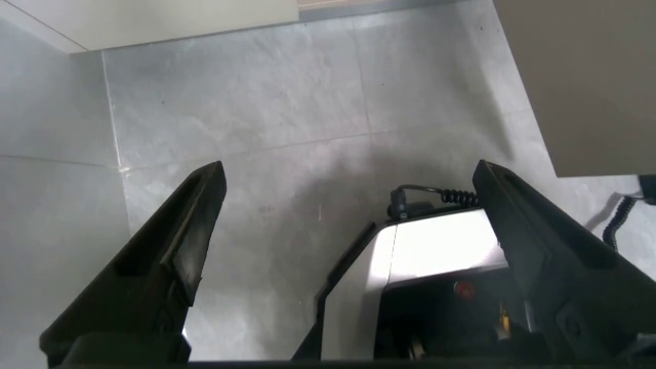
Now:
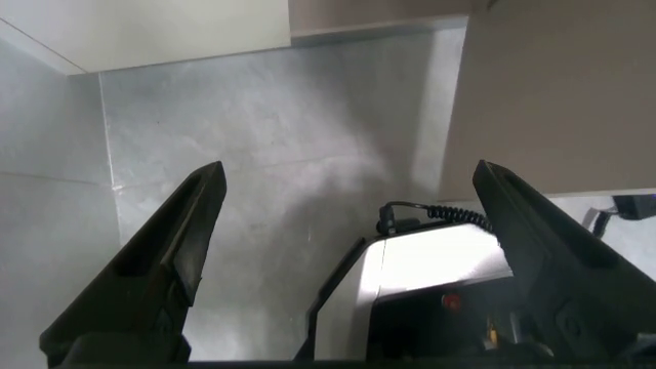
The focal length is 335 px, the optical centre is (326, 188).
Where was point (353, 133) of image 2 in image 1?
[364, 113]
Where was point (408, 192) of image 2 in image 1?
[422, 173]
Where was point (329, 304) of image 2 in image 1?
[338, 290]
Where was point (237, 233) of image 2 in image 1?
[245, 215]
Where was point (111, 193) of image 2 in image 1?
[118, 175]
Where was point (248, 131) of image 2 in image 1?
[255, 111]
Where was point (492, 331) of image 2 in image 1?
[505, 318]
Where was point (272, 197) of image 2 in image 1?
[280, 179]
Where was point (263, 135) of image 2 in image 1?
[271, 115]
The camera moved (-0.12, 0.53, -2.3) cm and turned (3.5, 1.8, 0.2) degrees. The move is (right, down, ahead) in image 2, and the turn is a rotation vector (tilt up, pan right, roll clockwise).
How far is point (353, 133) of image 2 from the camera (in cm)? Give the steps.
In image 1: (364, 113)
Lens distortion: small
Without the rotation = (364, 113) rotated by (-3.5, -1.8, -0.2) degrees = (353, 134)
Shift in y = 134 - 133 = 1 px, too small to triangulate
Estimated depth ≈ 79.5 cm
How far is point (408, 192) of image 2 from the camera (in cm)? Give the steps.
In image 1: (422, 173)
Lens distortion: small
Without the rotation = (422, 173) rotated by (-3.5, -1.8, -0.2) degrees = (411, 193)
Shift in x = 411 - 408 = 3 px, too small to triangulate
Estimated depth ≈ 79.4 cm
